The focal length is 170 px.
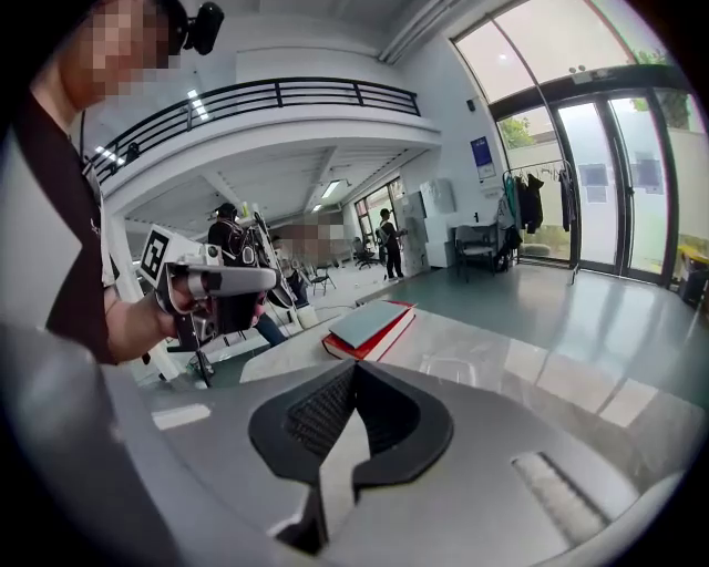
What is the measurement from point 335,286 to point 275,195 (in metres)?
2.85

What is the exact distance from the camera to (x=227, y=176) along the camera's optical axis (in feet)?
6.88

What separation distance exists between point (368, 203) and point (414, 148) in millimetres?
2558

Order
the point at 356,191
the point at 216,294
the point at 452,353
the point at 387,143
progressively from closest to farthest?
the point at 216,294 → the point at 452,353 → the point at 387,143 → the point at 356,191

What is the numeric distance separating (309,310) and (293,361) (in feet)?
6.98

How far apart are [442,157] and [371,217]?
2.93 m

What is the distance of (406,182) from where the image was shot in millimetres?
3652

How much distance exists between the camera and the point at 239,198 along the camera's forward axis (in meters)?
3.08

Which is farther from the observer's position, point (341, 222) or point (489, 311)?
point (341, 222)

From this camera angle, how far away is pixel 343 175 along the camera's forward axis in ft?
12.91

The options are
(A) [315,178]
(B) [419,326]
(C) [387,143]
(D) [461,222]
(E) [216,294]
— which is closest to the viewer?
(E) [216,294]

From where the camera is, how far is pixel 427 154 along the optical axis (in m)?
2.81

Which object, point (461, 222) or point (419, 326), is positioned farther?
point (461, 222)

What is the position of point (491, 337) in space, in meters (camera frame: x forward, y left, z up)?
(0.350, -0.346, -0.155)

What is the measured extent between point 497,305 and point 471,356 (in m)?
1.70

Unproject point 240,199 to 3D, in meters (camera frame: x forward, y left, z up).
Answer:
(3.156, 2.701, 1.798)

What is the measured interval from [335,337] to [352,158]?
3.76m

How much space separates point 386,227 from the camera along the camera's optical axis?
11.188 ft

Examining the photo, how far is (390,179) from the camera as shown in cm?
432.4

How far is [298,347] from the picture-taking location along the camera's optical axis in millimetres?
542

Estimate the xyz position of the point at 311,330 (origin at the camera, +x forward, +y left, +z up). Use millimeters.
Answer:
(629, 184, -210)

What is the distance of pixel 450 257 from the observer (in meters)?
2.88

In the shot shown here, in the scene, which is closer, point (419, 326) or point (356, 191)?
point (419, 326)
